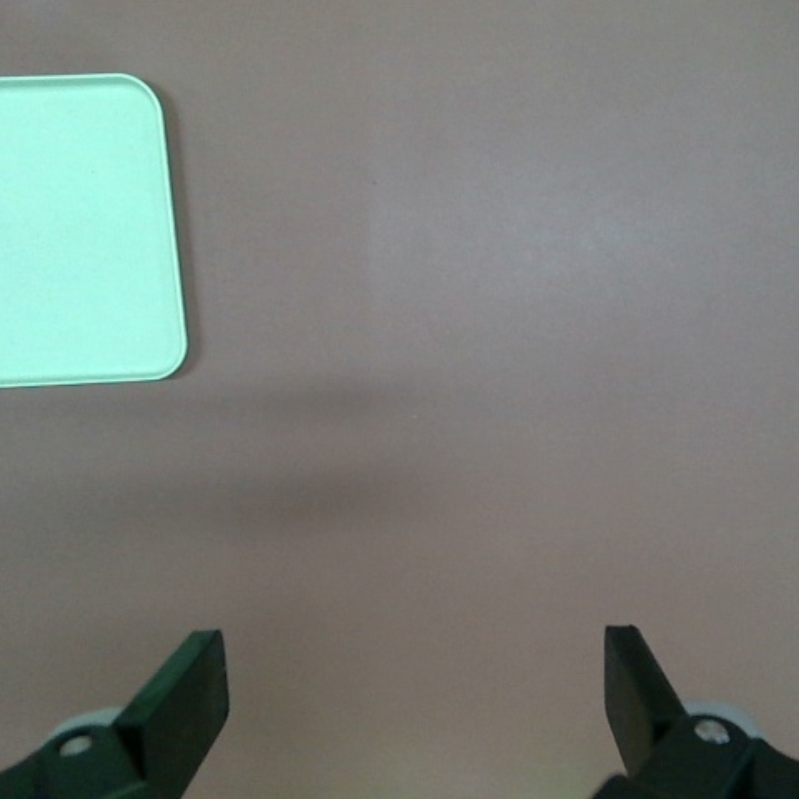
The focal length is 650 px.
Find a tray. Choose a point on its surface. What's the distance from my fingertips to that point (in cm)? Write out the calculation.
Where the fingertips would meet: pixel (416, 636), depth: about 16.4 cm
Tray: pixel (52, 270), depth: about 57.9 cm
Forward = object depth - fingertip depth = 57.9 - 16.4 = 41.5 cm
Right of the fingertips: about -35.7 cm
Down from the fingertips: about -17.9 cm
Distance = sqrt(forward^2 + right^2 + down^2) = sqrt(41.5^2 + (-35.7)^2 + (-17.9)^2) = 57.6 cm
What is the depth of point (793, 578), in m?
0.647
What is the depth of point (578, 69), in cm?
56.8
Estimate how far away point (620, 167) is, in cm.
58.2
